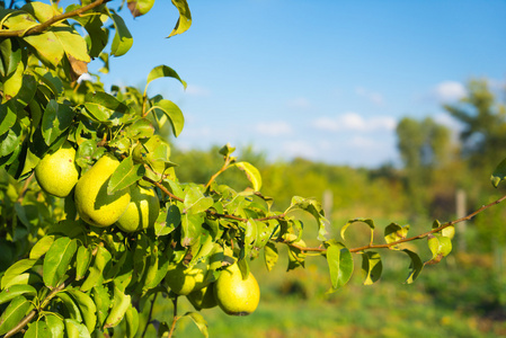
[INFO] the green leaf at x=338, y=264 measured width: 1.3 inches
[INFO] physical length of the pear cluster at x=95, y=192: 6.6 inches
[INFO] the ripe pear at x=98, y=194 width estimate: 2.7 inches
